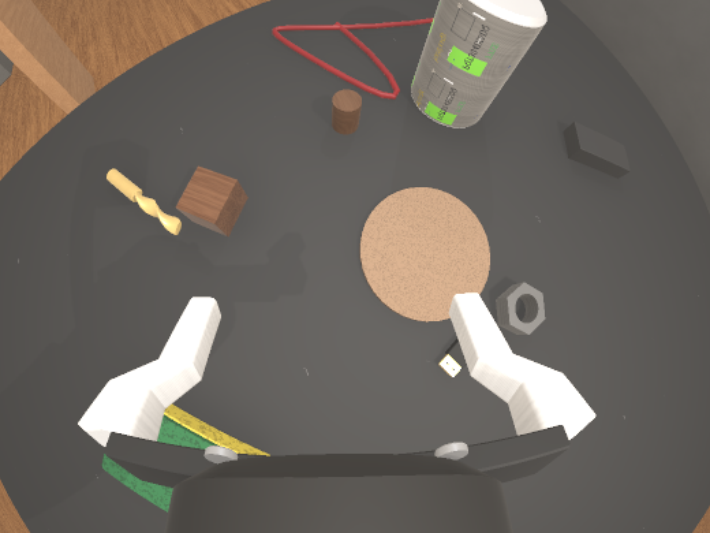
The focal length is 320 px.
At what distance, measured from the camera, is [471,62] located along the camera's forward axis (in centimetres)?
16.6

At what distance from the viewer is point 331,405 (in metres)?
0.197

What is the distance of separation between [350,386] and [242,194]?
0.480ft

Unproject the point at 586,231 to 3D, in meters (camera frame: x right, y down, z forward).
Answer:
(0.209, -0.032, 0.238)

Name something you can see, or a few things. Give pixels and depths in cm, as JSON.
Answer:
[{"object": "can", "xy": [474, 44], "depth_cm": 15.2}, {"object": "plug", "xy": [453, 360], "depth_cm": 20.4}, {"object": "cylinder", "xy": [346, 111], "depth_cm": 20.4}, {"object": "nut", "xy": [530, 305], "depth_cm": 21.3}, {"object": "coaster", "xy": [423, 253], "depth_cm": 21.7}, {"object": "cube", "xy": [212, 200], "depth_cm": 18.3}]

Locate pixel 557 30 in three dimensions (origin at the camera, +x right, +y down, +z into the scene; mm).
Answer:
(282, -321, 297)

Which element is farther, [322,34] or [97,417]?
[322,34]

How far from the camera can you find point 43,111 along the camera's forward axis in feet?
3.188

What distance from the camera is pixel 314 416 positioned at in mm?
195

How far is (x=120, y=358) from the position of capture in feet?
0.618

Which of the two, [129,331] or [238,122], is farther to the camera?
[238,122]

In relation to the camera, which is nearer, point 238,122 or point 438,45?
point 438,45

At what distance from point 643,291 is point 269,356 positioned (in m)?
0.354

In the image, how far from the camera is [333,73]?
0.789 feet

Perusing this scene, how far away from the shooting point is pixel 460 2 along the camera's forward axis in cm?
13.2

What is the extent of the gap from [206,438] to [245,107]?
24.7 centimetres

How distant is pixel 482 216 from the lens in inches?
9.06

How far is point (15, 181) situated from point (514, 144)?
51.2 centimetres
